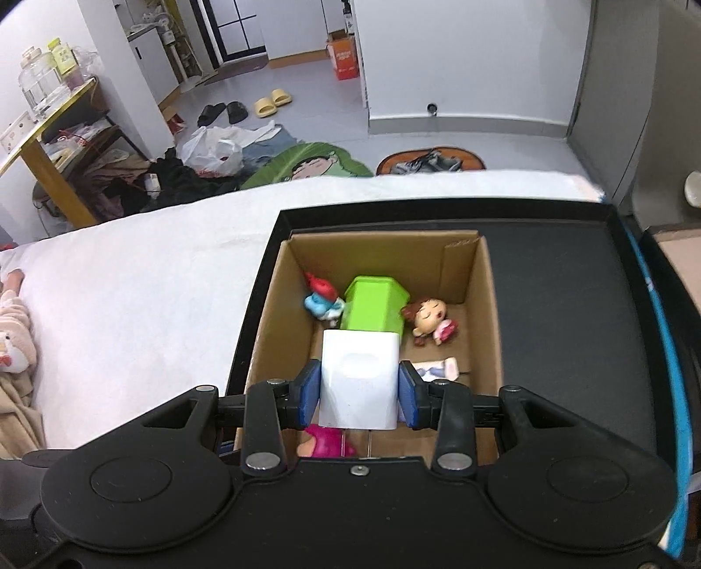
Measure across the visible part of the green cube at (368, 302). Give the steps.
True span: about 4.8 cm
Edges: (345, 300), (402, 307)
Apparent span = sqrt((402 - 345)^2 + (307 - 300)^2) = 57 px
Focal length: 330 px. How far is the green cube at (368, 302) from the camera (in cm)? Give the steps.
Distance = focal length * true span / apparent span = 330 * 4.8 / 57 = 27.8 cm
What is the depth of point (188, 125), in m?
1.701
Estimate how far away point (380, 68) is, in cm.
108.1
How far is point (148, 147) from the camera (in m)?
1.318
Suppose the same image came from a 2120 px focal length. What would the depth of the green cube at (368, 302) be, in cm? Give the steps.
Distance = focal length * true span / apparent span = 2120 * 4.8 / 57 = 178.5 cm
